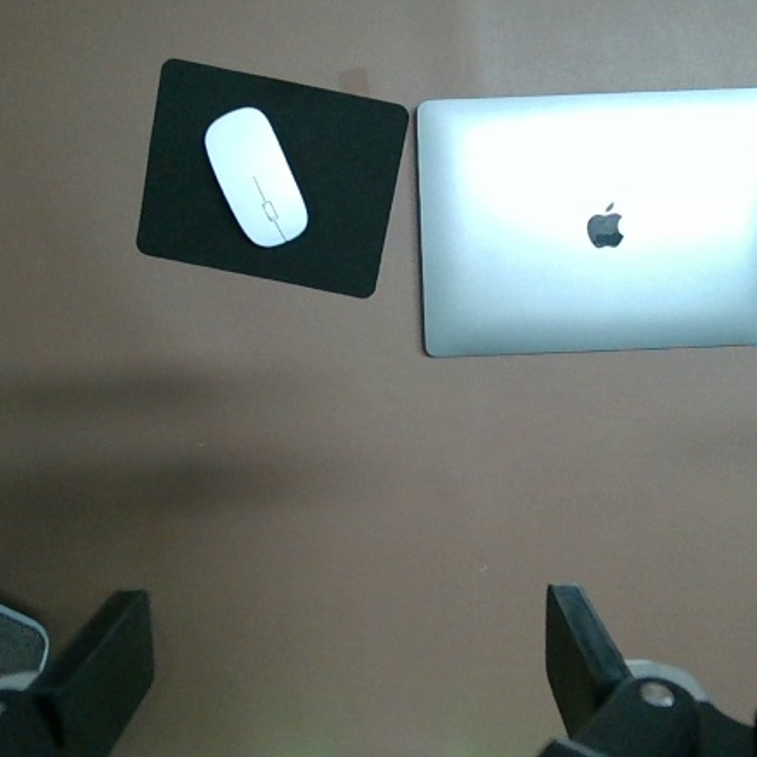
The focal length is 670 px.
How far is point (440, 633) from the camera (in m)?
0.622
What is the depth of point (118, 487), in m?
0.602
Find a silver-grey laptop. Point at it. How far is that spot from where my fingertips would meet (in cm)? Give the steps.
Where the fingertips would meet: at (353, 602), depth ≈ 16.4 cm
Silver-grey laptop: at (610, 220), depth ≈ 55.6 cm
Forward = object depth - fingertip depth = 55.6 - 16.4 = 39.2 cm
Right of the fingertips ≈ 18.9 cm
Down from the fingertips ≈ -16.8 cm
Distance = √(forward² + right² + down²) = √(39.2² + 18.9² + (-16.8)²) = 46.6 cm
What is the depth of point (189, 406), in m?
0.590
